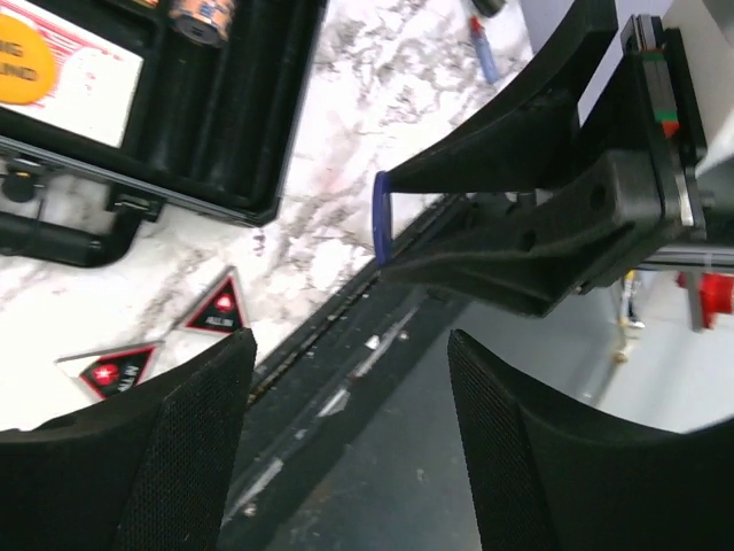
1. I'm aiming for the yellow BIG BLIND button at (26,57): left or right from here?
left
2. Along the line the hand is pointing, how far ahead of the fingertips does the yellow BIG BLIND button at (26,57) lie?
18.9 cm
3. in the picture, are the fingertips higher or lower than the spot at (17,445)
higher
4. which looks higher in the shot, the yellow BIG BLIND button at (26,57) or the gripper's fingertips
the yellow BIG BLIND button at (26,57)
